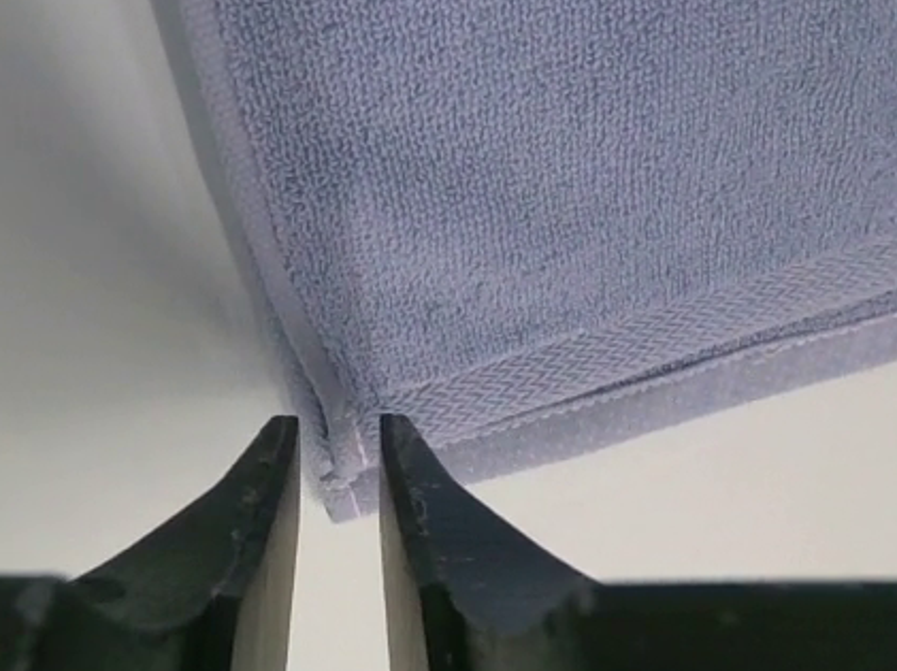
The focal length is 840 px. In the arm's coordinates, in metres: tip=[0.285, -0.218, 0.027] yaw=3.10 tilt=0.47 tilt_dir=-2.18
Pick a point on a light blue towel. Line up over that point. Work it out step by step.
Light blue towel: at (610, 120)
Spot straight below the gripper: (322, 403)
Gap right in the image ≈ 0.052 m
Gap up in the image ≈ 0.050 m
Image right, in the arm's axes = (cos(yaw), sin(yaw)) = (cos(3.10), sin(3.10)) = (-0.999, 0.042)
Image up, in the arm's axes = (-sin(yaw), cos(yaw)) = (-0.042, -0.999)
Move = gap right × image right + gap up × image up = 0.052 × (-0.999, 0.042) + 0.050 × (-0.042, -0.999) = (-0.054, -0.048) m
New position = tip + move = (0.285, -0.218) + (-0.054, -0.048) = (0.231, -0.266) m
Distance to move = √((-0.054)² + (-0.048)²) = 0.072 m
Lined up to begin with (within 0.02 m)? 0.072 ≥ 0.02, so no
